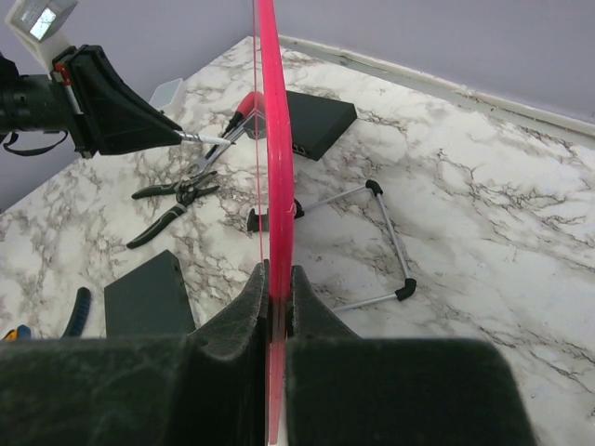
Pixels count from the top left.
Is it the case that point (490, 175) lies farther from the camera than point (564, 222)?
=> yes
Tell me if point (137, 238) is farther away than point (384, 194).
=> yes
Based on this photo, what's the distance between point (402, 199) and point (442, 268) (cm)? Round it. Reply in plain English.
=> I'd say 10 cm.
